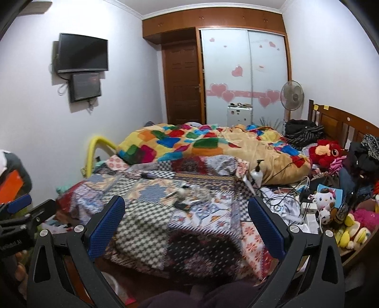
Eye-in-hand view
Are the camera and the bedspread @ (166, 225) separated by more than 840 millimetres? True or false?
False.
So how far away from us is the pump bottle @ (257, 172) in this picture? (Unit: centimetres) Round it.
It's about 65 centimetres away.
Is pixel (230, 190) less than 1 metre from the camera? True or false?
True.
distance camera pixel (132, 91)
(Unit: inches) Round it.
Roughly 80 inches.
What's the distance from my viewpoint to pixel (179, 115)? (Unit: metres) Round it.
Pixel (179, 115) sits about 3.15 metres away.
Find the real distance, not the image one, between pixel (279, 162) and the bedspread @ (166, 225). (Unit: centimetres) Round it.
68 centimetres
